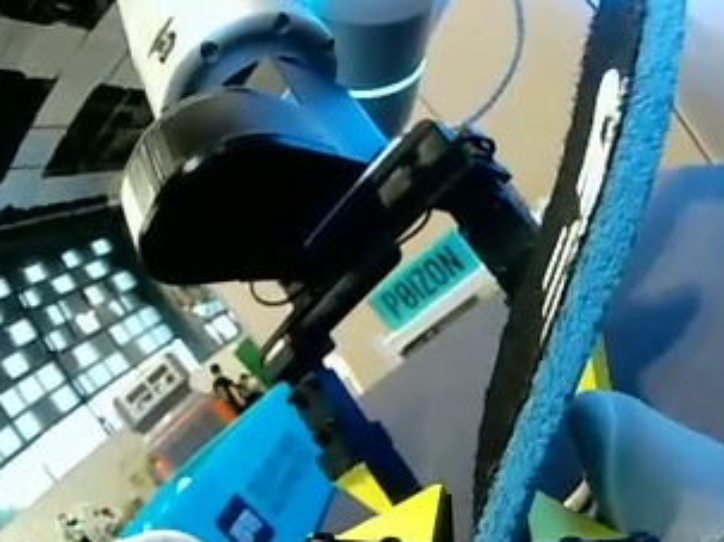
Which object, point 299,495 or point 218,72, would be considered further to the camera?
point 299,495

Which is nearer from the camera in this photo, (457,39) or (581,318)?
(581,318)

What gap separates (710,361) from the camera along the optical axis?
249 mm

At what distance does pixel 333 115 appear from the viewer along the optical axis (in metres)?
0.192

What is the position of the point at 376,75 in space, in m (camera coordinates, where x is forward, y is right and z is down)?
(0.327, 0.005, -0.133)

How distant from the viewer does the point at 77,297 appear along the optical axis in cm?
689.0

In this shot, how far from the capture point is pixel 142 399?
11.157ft

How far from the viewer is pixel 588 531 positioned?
3.20 inches

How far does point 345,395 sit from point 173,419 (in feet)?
11.918

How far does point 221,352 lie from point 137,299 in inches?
77.54

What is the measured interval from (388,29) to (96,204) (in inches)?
327.79

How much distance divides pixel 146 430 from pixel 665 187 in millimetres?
3629

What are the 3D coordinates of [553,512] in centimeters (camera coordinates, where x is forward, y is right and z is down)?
(9.2, 3.8, 5.1)

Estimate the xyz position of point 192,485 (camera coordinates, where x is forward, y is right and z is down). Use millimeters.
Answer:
(426, -168, 194)

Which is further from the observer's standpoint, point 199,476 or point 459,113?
point 459,113

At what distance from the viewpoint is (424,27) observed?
310 millimetres

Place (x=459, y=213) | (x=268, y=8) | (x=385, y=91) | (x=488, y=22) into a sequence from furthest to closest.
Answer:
(x=488, y=22) > (x=385, y=91) > (x=268, y=8) > (x=459, y=213)

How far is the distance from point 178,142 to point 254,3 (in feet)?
0.353

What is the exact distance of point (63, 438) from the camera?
5963mm

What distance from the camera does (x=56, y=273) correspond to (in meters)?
6.846

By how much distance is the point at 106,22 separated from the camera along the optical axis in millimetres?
4647

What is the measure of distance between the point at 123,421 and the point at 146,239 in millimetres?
3802

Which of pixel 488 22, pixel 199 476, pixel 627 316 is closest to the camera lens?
pixel 627 316
